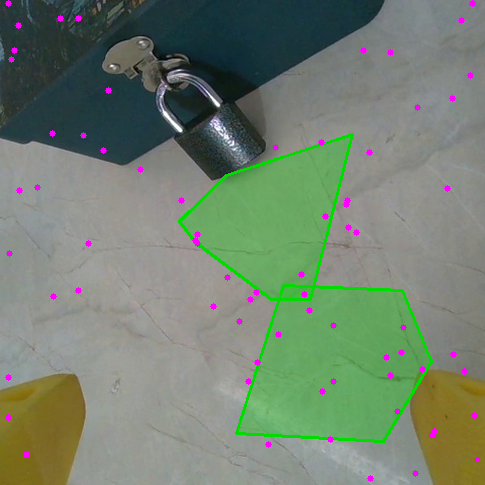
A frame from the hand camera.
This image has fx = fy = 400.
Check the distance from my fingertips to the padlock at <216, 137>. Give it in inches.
4.5 inches

